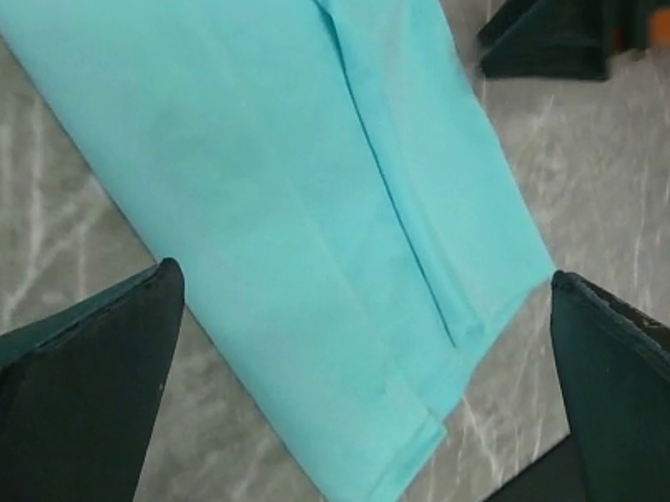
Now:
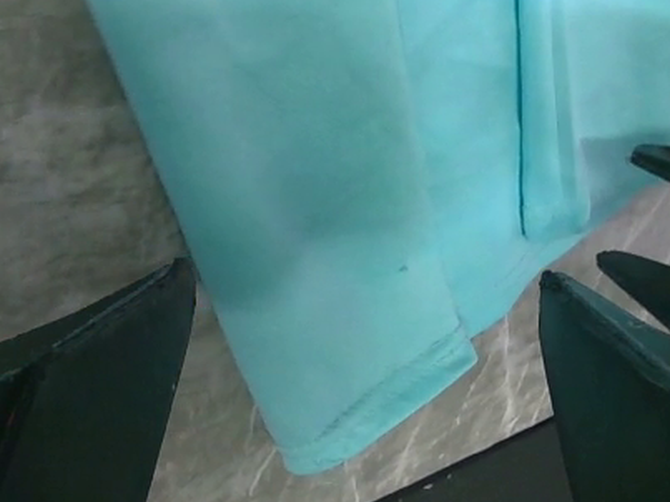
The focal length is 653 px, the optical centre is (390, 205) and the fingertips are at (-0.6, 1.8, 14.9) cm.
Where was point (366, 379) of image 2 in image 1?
[382, 461]
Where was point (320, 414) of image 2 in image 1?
[361, 488]
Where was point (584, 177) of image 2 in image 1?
[477, 301]
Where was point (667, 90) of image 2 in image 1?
[516, 229]
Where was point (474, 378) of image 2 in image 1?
[458, 447]
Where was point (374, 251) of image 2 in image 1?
[362, 386]
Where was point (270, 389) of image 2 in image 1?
[327, 480]
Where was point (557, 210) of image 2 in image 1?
[468, 325]
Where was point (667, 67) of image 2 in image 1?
[509, 217]
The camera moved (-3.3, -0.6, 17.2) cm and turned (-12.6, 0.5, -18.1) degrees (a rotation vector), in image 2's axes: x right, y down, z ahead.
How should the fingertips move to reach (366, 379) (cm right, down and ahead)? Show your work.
Match in image 1: (382, 461)
Lens distortion: small
Without the rotation = (382, 461) rotated by (12.6, -0.5, 18.1) degrees = (324, 294)
Disparity in y = 294 - 379 = -85 px
Pixels from centre = 294 - 205 = 89 px
Depth = (focal length * move down - pixels from centre * move ahead) / disparity = (653 * (-0.6) - 89 * 17.2) / (-85) = (-391.8 - 1530.8) / (-85) = -1922.6 / (-85) = 22.6 cm
Right of the camera = (x - centre x) * depth / focal length = (366 - 390) * 22.6 / 653 = -0.8 cm
Down from the camera = (y - centre y) * depth / focal length = (379 - 205) * 22.6 / 653 = 6.0 cm
Offset = (right, down, depth) - fingertips = (-0.8, 6.0, 22.6) - (-0.6, 1.8, 14.9) = (-0.2, 4.2, 7.7) cm
Would the fingertips close on that exact spot? no
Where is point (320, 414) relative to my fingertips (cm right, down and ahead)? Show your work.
Match in image 1: (361, 488)
Lens distortion: small
Without the rotation = (361, 488) rotated by (12.6, -0.5, 18.1) degrees = (298, 310)
Disparity in y = 310 - 414 = -104 px
Pixels from centre = 310 - 205 = 105 px
Depth = (focal length * move down - pixels from centre * move ahead) / disparity = (653 * (-0.6) - 105 * 17.2) / (-104) = (-391.8 - 1806) / (-104) = -2197.8 / (-104) = 21.1 cm
Right of the camera = (x - centre x) * depth / focal length = (320 - 390) * 21.1 / 653 = -2.3 cm
Down from the camera = (y - centre y) * depth / focal length = (414 - 205) * 21.1 / 653 = 6.8 cm
Offset = (right, down, depth) - fingertips = (-2.3, 6.8, 21.1) - (-0.6, 1.8, 14.9) = (-1.7, 5.0, 6.2) cm
Would the fingertips close on that exact spot? no
